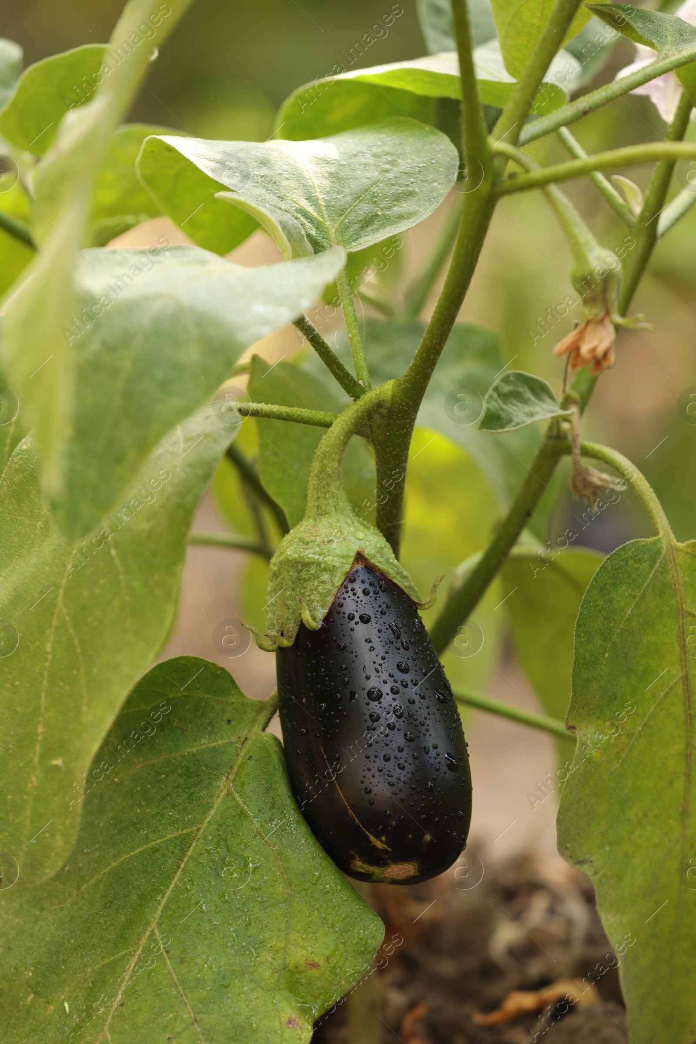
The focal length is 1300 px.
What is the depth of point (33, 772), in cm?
39.5
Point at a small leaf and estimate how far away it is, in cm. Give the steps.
Position in the image: (314, 184)
Endpoints: (145, 181), (452, 184)
Size in the image = sqrt((452 - 145)^2 + (184 - 181)^2) = 307 px
Physical size: about 10.4 cm
Distance from the camera = focal length * physical size / size in the image = 1300 * 10.4 / 307 = 44.0 cm
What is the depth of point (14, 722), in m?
0.40
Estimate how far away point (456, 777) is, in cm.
42.8
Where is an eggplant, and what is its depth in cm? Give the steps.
Position in the image: (376, 737)
Endpoints: (351, 571), (404, 881)
Size in the image = sqrt((404 - 351)^2 + (881 - 571)^2) = 314 px
Physical size: about 10.2 cm
Distance from the camera = focal length * physical size / size in the image = 1300 * 10.2 / 314 = 42.2 cm
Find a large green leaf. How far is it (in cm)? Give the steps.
Position in the image: (160, 353)
Endpoints: (51, 501), (327, 251)
Size in the image = sqrt((327 - 51)^2 + (501 - 251)^2) = 372 px
Physical size: about 9.8 cm
Distance from the camera = focal length * physical size / size in the image = 1300 * 9.8 / 372 = 34.2 cm
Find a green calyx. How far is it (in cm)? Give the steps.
Position in the image: (329, 538)
Endpoints: (291, 644), (381, 385)
Size in the image = sqrt((381 - 291)^2 + (644 - 385)^2) = 274 px
Physical size: about 9.1 cm
Distance from the camera = focal length * physical size / size in the image = 1300 * 9.1 / 274 = 43.2 cm
